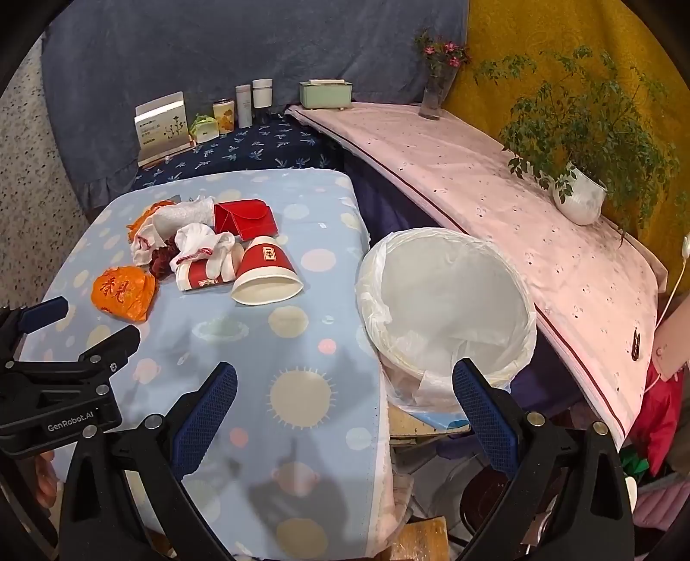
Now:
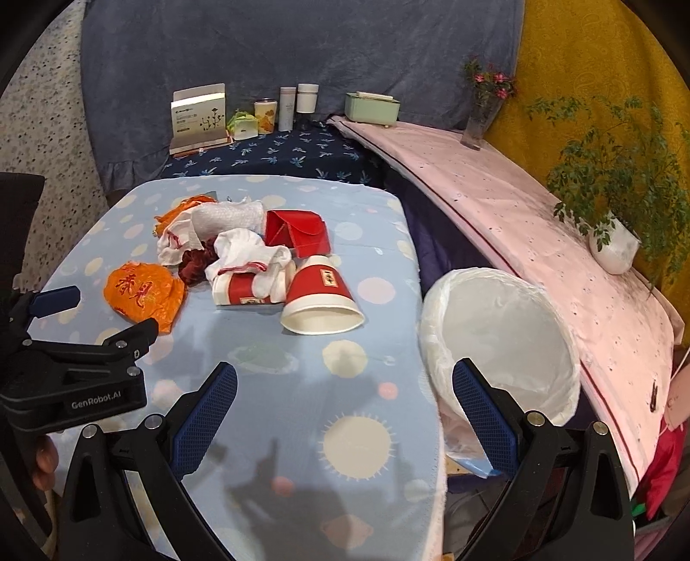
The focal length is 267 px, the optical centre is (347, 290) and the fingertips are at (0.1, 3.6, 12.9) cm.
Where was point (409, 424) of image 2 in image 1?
[348, 376]
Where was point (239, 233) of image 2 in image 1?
[192, 227]
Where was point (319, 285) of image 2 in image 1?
[260, 261]
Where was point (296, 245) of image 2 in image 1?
[239, 230]
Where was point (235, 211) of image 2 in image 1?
[188, 209]
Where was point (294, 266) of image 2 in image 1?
[242, 248]
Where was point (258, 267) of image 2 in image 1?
[205, 252]
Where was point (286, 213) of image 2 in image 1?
[231, 204]
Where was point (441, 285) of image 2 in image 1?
[378, 247]
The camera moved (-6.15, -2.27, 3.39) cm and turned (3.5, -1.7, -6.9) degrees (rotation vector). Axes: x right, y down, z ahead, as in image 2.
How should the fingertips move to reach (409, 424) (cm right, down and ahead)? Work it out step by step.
In image 1: (348, 376)
Lens distortion: too large to triangulate
Estimated depth ≈ 22.4 cm
Right of the camera ≈ 5.9 cm
Down from the camera ≈ 12.7 cm
Offset = (right, down, depth) - fingertips = (5.9, 12.7, 22.4) - (0.1, 3.6, 12.9) = (5.8, 9.1, 9.5) cm
Would closing now pinch that exact spot? no
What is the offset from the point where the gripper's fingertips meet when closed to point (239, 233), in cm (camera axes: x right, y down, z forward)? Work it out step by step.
In image 1: (192, 227)
Lens distortion: too large to triangulate
Estimated depth ≈ 27.6 cm
Right of the camera ≈ -12.0 cm
Down from the camera ≈ -6.3 cm
Offset = (right, down, depth) - fingertips = (-12.0, -6.3, 27.6) - (0.1, 3.6, 12.9) = (-12.1, -9.9, 14.7) cm
Would closing now pinch that exact spot? no
